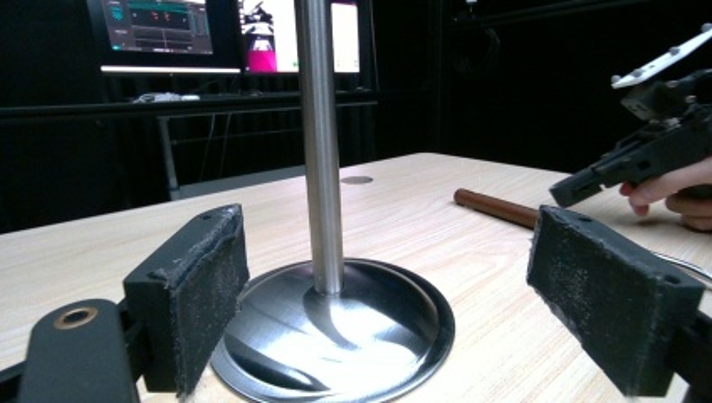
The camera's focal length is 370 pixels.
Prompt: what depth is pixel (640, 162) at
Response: around 315 mm

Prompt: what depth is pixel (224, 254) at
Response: around 84 mm

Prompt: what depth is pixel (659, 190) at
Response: around 314 mm

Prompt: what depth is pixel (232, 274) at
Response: around 90 mm

